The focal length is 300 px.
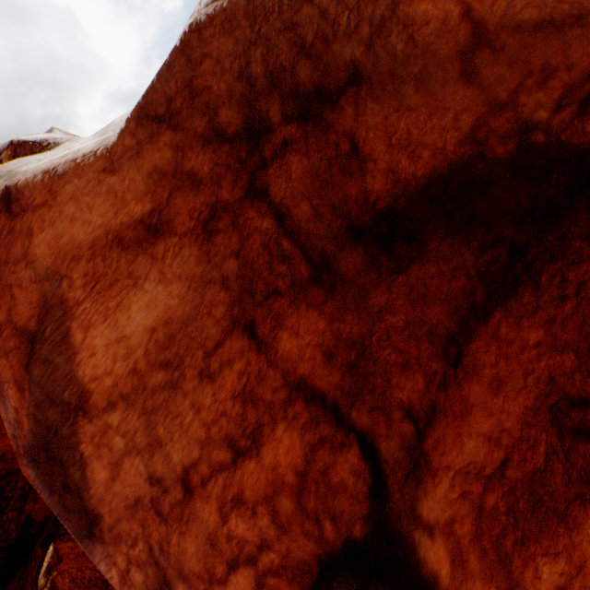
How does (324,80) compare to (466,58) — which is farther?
(324,80)

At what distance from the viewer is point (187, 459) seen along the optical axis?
7.90 ft

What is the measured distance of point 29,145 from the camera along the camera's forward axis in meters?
6.21

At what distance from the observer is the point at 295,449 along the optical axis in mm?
2037

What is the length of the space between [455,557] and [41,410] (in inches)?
135

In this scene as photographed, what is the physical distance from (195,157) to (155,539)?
3.34 metres

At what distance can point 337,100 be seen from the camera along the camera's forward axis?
2.02 meters

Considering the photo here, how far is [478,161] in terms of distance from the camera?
5.73 feet

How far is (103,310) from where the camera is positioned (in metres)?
2.86

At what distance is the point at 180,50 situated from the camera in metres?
2.57

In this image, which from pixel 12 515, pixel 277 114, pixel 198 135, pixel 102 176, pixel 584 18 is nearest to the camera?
pixel 584 18

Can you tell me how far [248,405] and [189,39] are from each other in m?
3.07

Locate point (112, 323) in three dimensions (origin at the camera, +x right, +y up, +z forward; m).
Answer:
(-1.76, -0.27, 2.84)

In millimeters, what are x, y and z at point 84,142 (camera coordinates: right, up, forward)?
(-2523, 1827, 3533)

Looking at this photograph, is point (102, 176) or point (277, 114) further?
point (102, 176)

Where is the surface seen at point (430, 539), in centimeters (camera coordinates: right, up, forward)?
(73, -132, 159)

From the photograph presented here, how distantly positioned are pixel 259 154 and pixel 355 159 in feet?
2.85

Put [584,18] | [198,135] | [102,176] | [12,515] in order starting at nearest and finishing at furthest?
[584,18], [198,135], [102,176], [12,515]

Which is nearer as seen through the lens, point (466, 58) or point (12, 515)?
point (466, 58)

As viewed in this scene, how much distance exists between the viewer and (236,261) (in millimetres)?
2641

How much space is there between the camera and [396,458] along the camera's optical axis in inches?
69.1

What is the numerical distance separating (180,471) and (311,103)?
3.02m

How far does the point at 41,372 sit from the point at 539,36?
4.40 metres
